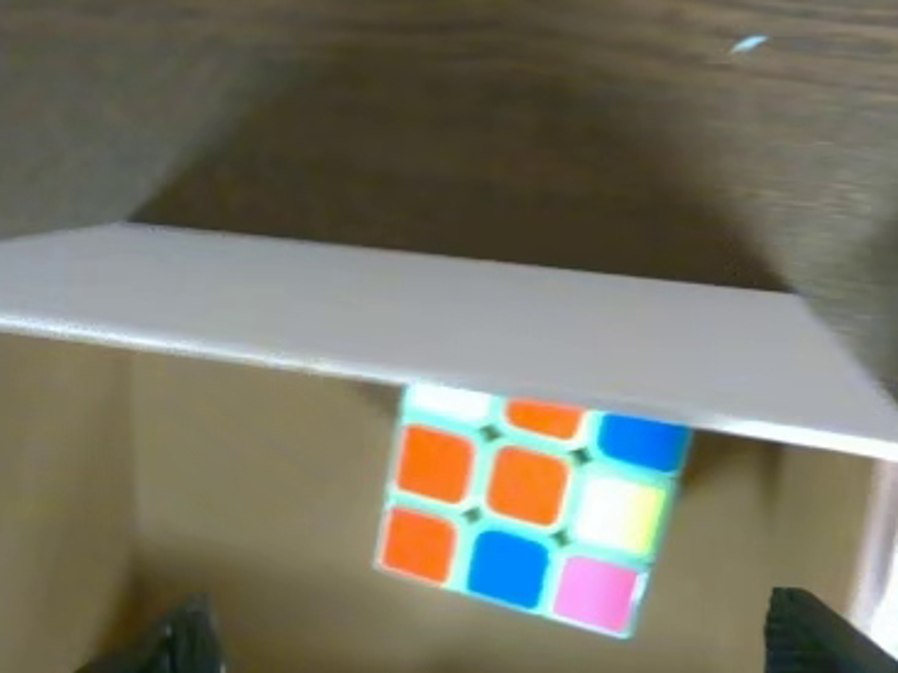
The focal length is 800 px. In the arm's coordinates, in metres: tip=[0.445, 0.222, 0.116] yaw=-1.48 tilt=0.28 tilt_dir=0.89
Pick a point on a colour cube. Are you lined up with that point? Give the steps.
Colour cube: at (532, 483)
Where the gripper would land: (547, 429)
Error right in the image ≈ -0.003 m
Error up in the image ≈ -0.013 m
Image right, in the arm's axes = (cos(yaw), sin(yaw)) = (cos(-1.48), sin(-1.48)) = (0.091, -0.996)
Image up, in the arm's axes = (-sin(yaw), cos(yaw)) = (0.996, 0.091)
Move = error right * image right + error up * image up = -0.003 * (0.091, -0.996) + (-0.013) * (0.996, 0.091) = (-0.013, 0.002) m
Goal = tip + move = (0.445, 0.222) + (-0.013, 0.002) = (0.432, 0.224) m
Length of the move = sqrt((-0.013)^2 + 0.002^2) = 0.013 m
Lined up (within 0.02 m)? 0.013 < 0.02, so yes
